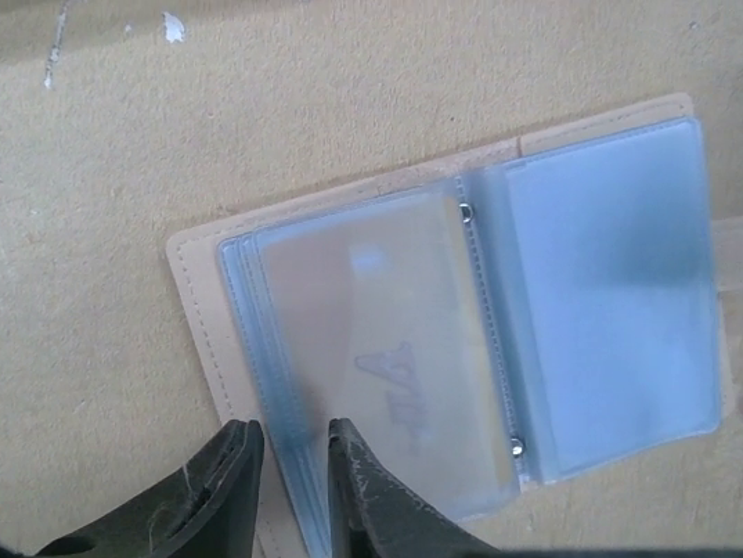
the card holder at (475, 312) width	9.5 centimeters
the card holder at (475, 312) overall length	14.0 centimeters
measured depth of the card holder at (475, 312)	17.1 centimeters
